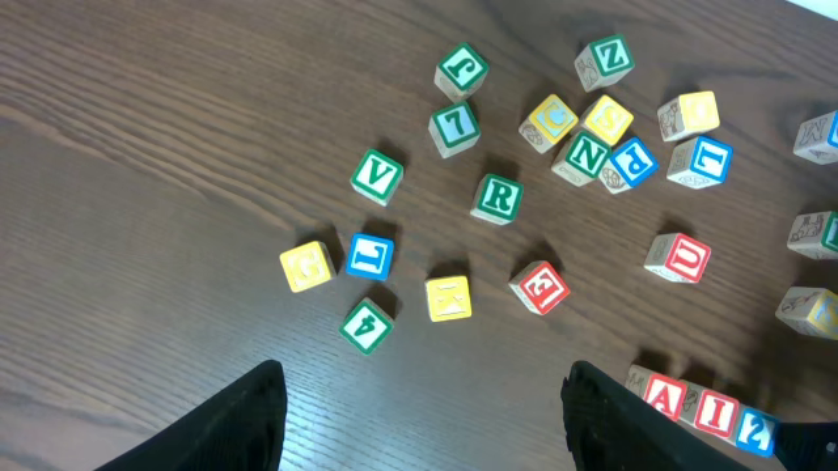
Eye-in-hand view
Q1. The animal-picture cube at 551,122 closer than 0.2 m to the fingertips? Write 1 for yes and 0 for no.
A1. 0

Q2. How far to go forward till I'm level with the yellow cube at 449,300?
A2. 190 mm or so.

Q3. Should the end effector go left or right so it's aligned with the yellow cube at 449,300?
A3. Should be right.

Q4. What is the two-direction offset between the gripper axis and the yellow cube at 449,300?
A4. The gripper should go 21 mm to the right and 109 mm down.

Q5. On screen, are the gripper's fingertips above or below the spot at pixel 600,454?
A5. In the photo, the gripper's fingertips are above the spot at pixel 600,454.

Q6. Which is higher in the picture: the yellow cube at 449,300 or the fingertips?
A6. In the picture, the yellow cube at 449,300 appears higher than the fingertips.

